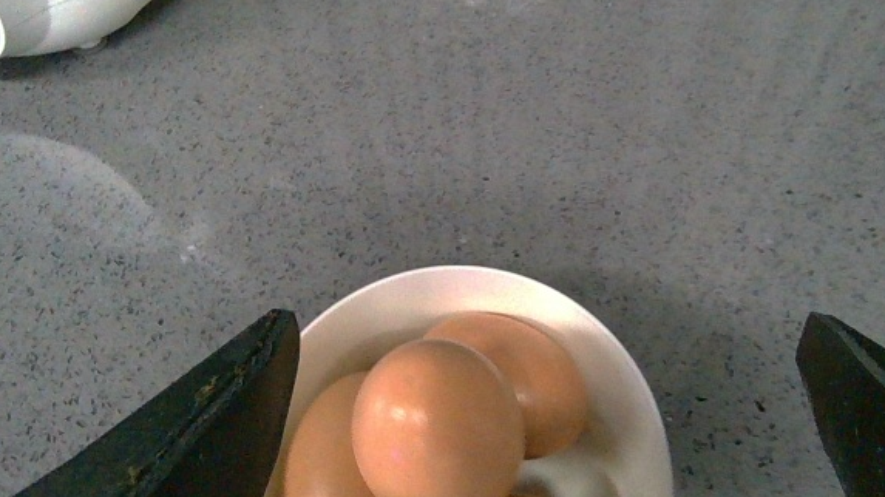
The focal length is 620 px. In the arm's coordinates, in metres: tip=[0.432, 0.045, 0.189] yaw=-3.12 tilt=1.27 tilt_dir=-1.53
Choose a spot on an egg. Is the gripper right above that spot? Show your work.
Egg: at (436, 415)
Going straight down, the gripper lands at: (526, 477)
Error right in the picture ≈ -0.021 m
Error up in the picture ≈ 0.006 m
Picture right, in the arm's axes = (cos(yaw), sin(yaw)) = (cos(-3.12), sin(-3.12)) = (-1.000, -0.022)
Picture up, in the arm's axes = (-sin(yaw), cos(yaw)) = (0.022, -1.000)
Move = error right · picture right + error up · picture up = -0.021 · (-1.000, -0.022) + 0.006 · (0.022, -1.000) = (0.021, -0.006) m
Target = tip + move = (0.432, 0.045) + (0.021, -0.006) = (0.453, 0.039) m
Distance to move = √(0.021² + (-0.006)²) = 0.022 m
Lined up (within 0.02 m)? 0.022 ≥ 0.02, so no
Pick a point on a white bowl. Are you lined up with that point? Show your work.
White bowl: at (612, 479)
Going straight down, the gripper lands at: (526, 477)
Error right in the picture ≈ 0.026 m
Error up in the picture ≈ 0.011 m
Picture right, in the arm's axes = (cos(yaw), sin(yaw)) = (cos(-3.12), sin(-3.12)) = (-1.000, -0.022)
Picture up, in the arm's axes = (-sin(yaw), cos(yaw)) = (0.022, -1.000)
Move = error right · picture right + error up · picture up = 0.026 · (-1.000, -0.022) + 0.011 · (0.022, -1.000) = (-0.026, -0.012) m
Target = tip + move = (0.432, 0.045) + (-0.026, -0.012) = (0.406, 0.033) m
Distance to move = √((-0.026)² + (-0.012)²) = 0.029 m
Lined up (within 0.02 m)? 0.029 ≥ 0.02, so no
